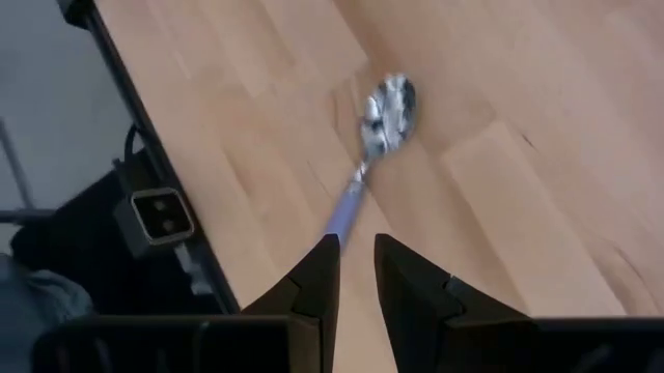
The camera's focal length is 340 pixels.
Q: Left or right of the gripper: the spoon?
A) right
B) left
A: A
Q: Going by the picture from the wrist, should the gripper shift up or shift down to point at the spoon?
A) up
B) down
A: A
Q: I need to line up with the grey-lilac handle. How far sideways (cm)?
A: 0.4 cm left
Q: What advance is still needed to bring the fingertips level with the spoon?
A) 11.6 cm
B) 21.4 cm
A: A
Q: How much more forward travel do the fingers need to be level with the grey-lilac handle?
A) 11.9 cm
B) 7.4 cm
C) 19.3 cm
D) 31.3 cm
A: A
